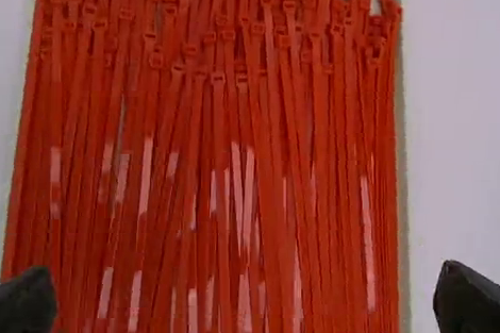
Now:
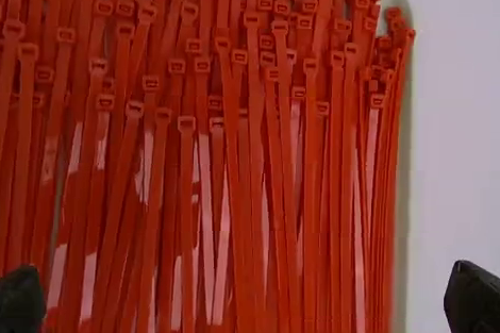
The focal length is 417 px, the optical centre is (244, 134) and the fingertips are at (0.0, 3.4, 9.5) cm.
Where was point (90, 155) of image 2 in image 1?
[145, 103]
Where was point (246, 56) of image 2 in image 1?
[263, 28]
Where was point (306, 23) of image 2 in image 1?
[311, 3]
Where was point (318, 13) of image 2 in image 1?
out of view
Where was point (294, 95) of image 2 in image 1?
[303, 59]
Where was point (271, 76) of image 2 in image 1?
[284, 43]
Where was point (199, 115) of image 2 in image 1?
[227, 73]
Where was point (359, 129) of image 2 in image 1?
[358, 86]
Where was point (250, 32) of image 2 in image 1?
[266, 10]
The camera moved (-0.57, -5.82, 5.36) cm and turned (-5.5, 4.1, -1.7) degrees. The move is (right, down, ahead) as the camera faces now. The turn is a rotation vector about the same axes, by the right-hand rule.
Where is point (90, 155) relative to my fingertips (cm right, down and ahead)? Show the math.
Match in image 1: (145, 103)
Lens distortion: small
Corrected for the turn = (145, 103) rotated by (5.5, -4.1, 1.7) degrees = (113, 58)
Shift in y = 58 - 155 = -97 px
Pixels from centre = 58 - 134 = -76 px
Depth = (focal length * move down - pixels from centre * move ahead) / shift = (417 * (-5.82) - (-76) * 5.36) / (-97) = (-2426.94 - (-407.36)) / (-97) = -2019.58 / (-97) = 20.8 cm
Right of the camera = (x - centre x) * depth / focal length = (90 - 244) * 20.8 / 417 = -7.7 cm
Down from the camera = (y - centre y) * depth / focal length = (155 - 134) * 20.8 / 417 = 1.0 cm
Offset = (right, down, depth) - fingertips = (-7.7, 1.0, 20.8) - (0.0, 3.4, 9.5) = (-7.7, -2.4, 11.3) cm
Between the fingers? no
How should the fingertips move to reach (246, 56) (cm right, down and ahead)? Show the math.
Match in image 1: (263, 28)
Lens distortion: small
Corrected for the turn = (263, 28) rotated by (5.5, -4.1, 1.7) degrees = (237, -16)
Shift in y = -16 - 56 = -72 px
Pixels from centre = -16 - 134 = -150 px
Depth = (focal length * move down - pixels from centre * move ahead) / shift = (417 * (-5.82) - (-150) * 5.36) / (-72) = (-2426.94 - (-804)) / (-72) = -1622.94 / (-72) = 22.5 cm
Right of the camera = (x - centre x) * depth / focal length = (246 - 244) * 22.5 / 417 = 0.1 cm
Down from the camera = (y - centre y) * depth / focal length = (56 - 134) * 22.5 / 417 = -4.2 cm
Offset = (right, down, depth) - fingertips = (0.1, -4.2, 22.5) - (0.0, 3.4, 9.5) = (0.1, -7.6, 13.0) cm
Between the fingers? no
